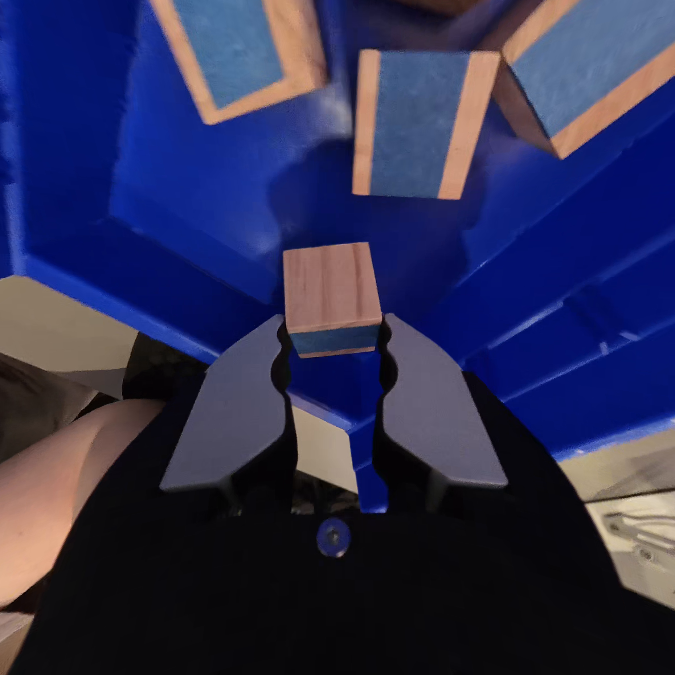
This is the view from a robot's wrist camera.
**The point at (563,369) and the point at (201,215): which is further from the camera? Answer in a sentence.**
Of the point at (563,369) and the point at (201,215), the more remote from the camera is the point at (201,215).

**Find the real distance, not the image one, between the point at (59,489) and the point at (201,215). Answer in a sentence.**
The estimated distance from the point at (201,215) to the point at (59,489) is 22.6cm.

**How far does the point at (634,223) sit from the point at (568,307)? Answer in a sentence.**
In the real scene, the point at (568,307) and the point at (634,223) are separated by 3.6cm, point to point.

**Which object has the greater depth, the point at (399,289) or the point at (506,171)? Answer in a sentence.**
Seen from the camera, of the point at (399,289) and the point at (506,171) the further one is the point at (399,289).

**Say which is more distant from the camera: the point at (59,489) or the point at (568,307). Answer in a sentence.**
As for the point at (59,489) and the point at (568,307), the farther away is the point at (59,489).

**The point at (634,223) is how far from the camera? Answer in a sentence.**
The distance from the camera to the point at (634,223) is 10.7cm.

